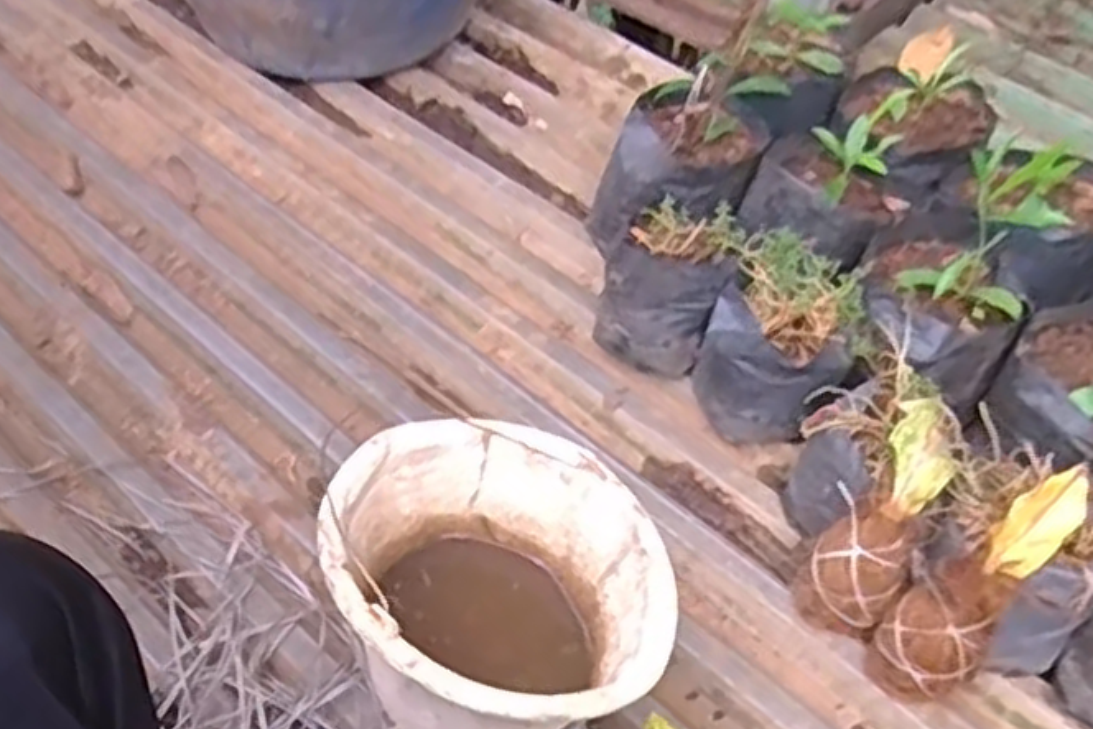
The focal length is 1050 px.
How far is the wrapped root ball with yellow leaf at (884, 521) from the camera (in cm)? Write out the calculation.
Endpoints: (946, 407), (809, 622)
Actual size ≈ 20.4 cm
Apparent size = √((946 - 809)² + (622 - 407)²) = 255 px
Depth = focal length × actual size / apparent size = 1050 × 20.4 / 255 = 84.0 cm
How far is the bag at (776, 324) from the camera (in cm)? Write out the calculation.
Endpoints: (826, 256), (729, 442)
Actual size ≈ 19.4 cm
Apparent size = √((826 - 729)² + (442 - 256)²) = 210 px
Depth = focal length × actual size / apparent size = 1050 × 19.4 / 210 = 97.0 cm
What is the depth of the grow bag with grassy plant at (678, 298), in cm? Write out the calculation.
Endpoints: (723, 203), (644, 372)
Actual size ≈ 18.1 cm
Apparent size = √((723 - 644)² + (372 - 203)²) = 187 px
Depth = focal length × actual size / apparent size = 1050 × 18.1 / 187 = 101.6 cm
